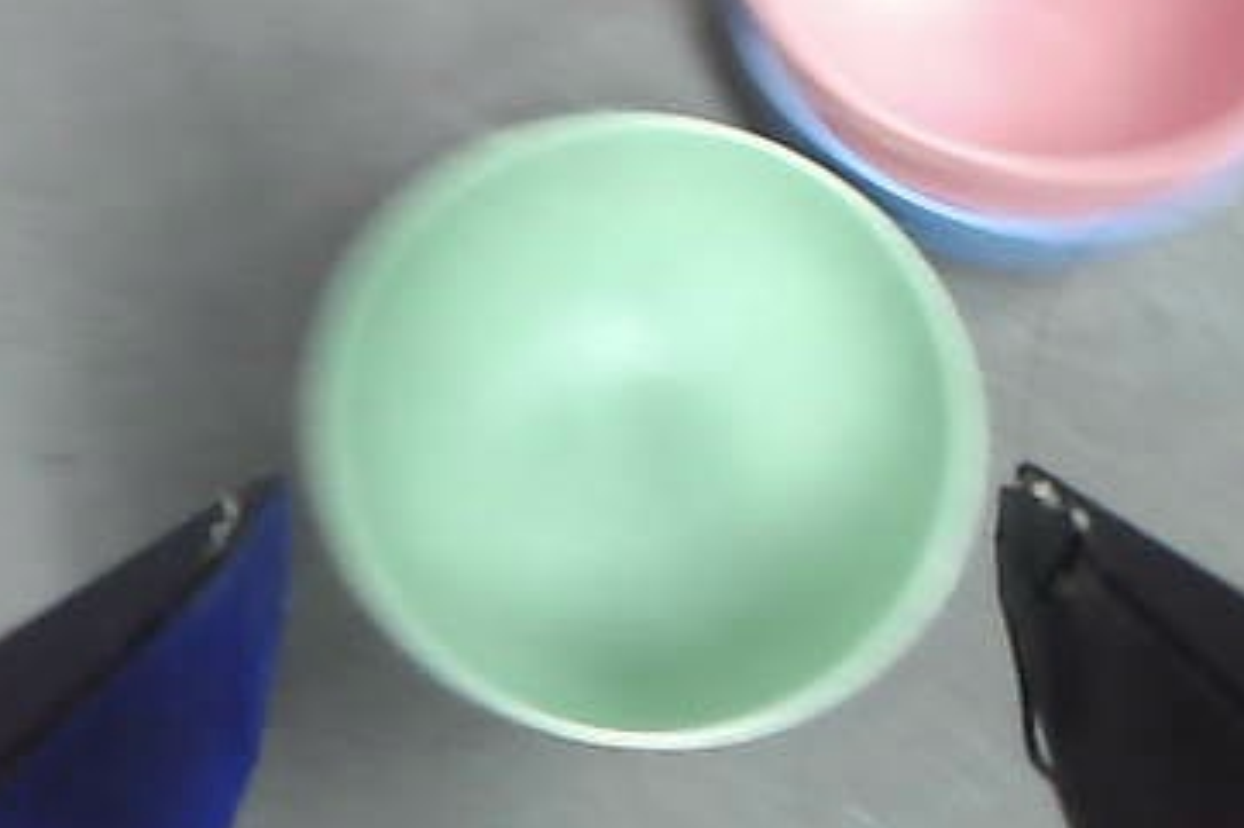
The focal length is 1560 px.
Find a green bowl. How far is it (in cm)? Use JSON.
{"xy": [647, 427], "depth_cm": 42.6}
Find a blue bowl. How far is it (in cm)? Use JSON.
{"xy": [953, 231], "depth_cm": 39.2}
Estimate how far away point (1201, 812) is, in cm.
9.6
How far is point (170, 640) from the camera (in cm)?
10.3
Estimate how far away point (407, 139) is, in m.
0.477
